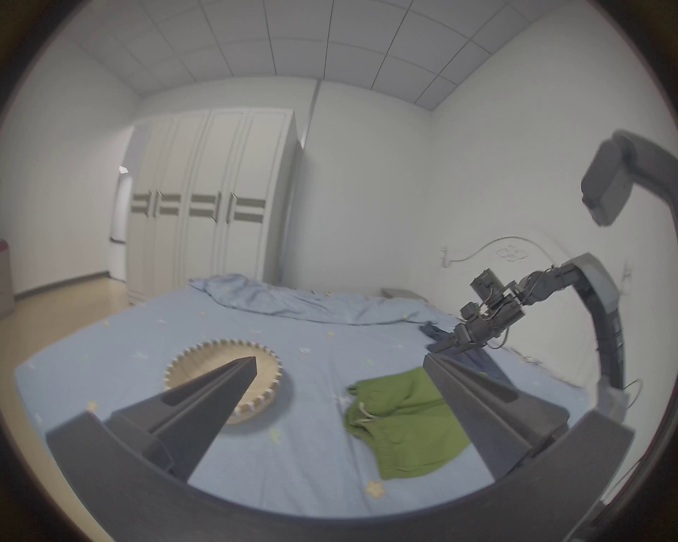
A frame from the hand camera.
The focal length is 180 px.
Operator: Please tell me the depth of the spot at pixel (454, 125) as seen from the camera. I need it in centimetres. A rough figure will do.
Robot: Maybe 140 centimetres.
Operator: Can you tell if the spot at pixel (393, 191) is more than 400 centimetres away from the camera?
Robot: No
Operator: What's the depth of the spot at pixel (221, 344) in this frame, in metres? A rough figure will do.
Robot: I'd say 0.45 metres.
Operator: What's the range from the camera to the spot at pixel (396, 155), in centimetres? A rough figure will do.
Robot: Its depth is about 184 centimetres.
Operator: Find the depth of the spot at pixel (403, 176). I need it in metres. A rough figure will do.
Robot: 1.89 metres from the camera.
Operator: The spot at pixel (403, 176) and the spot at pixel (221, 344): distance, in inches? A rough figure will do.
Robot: It's about 87 inches.
